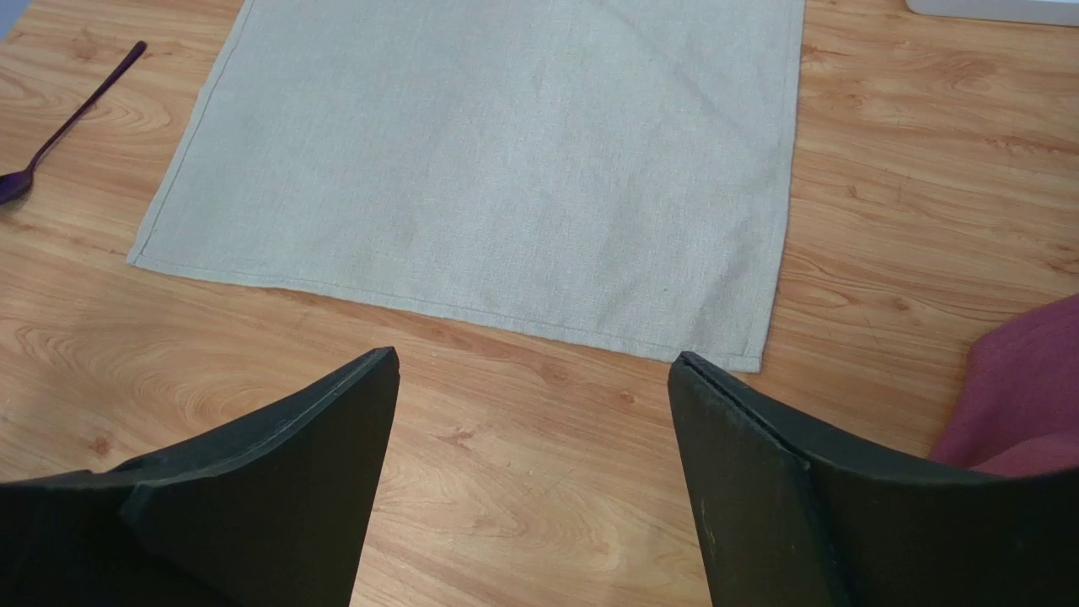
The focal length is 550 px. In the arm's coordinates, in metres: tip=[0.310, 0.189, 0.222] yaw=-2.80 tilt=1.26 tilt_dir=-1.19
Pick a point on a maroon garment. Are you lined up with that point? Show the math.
Maroon garment: at (1009, 437)
Going straight down, the gripper lands at: (580, 450)
Error right in the picture ≈ 0.232 m
Error up in the picture ≈ -0.002 m
Picture right, in the arm's axes = (cos(yaw), sin(yaw)) = (cos(-2.80), sin(-2.80)) = (-0.942, -0.335)
Picture up, in the arm's axes = (-sin(yaw), cos(yaw)) = (0.335, -0.942)
Move = error right * picture right + error up * picture up = 0.232 * (-0.942, -0.335) + (-0.002) * (0.335, -0.942) = (-0.219, -0.076) m
Goal = tip + move = (0.310, 0.189) + (-0.219, -0.076) = (0.091, 0.113) m
Length of the move = sqrt((-0.219)^2 + (-0.076)^2) = 0.232 m
Lined up (within 0.02 m)? 0.232 >= 0.02, so no
